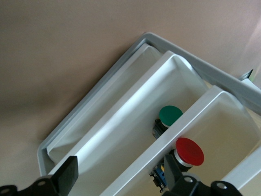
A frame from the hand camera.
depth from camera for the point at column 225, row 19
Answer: 35.6 cm
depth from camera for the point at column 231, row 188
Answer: 9.4 cm
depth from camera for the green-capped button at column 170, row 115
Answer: 24.3 cm
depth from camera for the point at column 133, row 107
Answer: 21.9 cm
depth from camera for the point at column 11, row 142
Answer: 25.4 cm
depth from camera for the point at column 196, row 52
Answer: 37.4 cm
